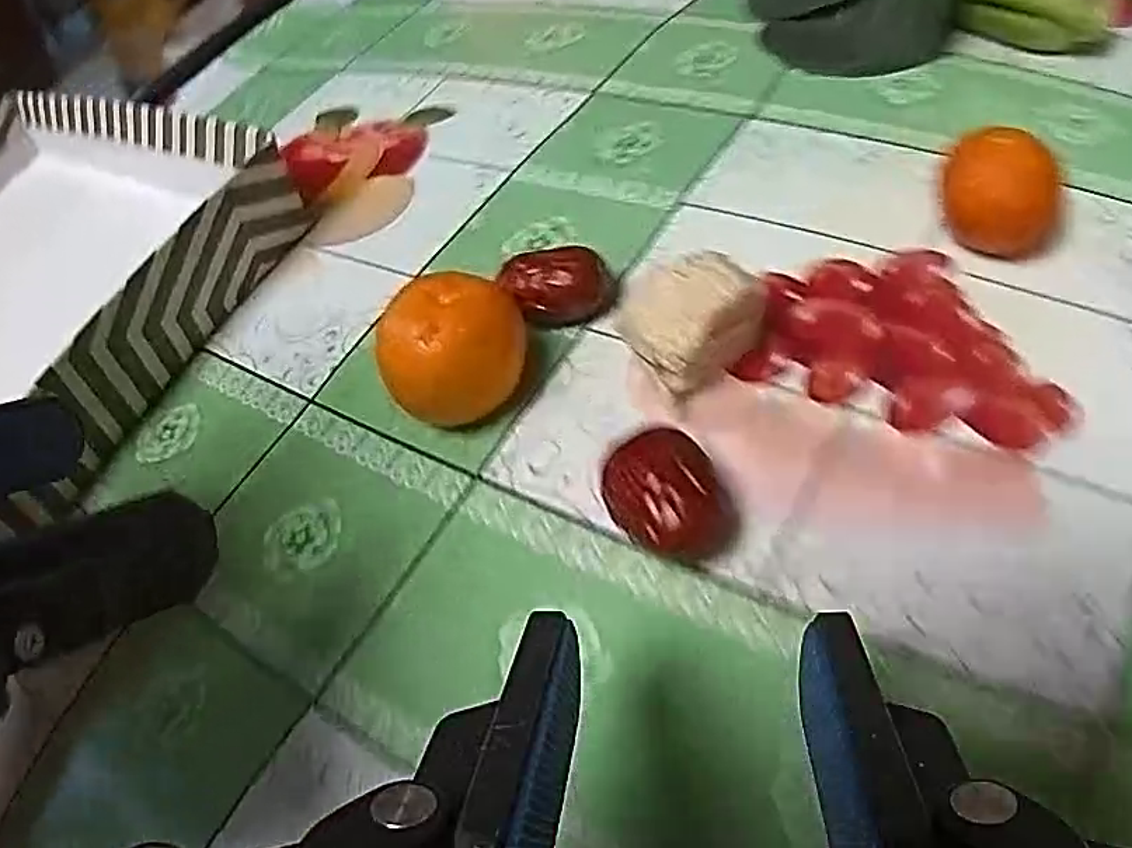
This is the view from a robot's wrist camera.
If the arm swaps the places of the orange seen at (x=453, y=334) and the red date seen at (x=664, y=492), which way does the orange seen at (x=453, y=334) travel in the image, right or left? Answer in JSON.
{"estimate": "right"}
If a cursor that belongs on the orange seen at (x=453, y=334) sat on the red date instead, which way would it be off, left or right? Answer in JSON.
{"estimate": "right"}
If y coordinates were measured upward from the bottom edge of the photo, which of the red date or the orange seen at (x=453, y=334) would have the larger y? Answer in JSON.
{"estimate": "the orange"}
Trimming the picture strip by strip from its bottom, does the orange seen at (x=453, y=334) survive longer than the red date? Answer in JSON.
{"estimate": "yes"}
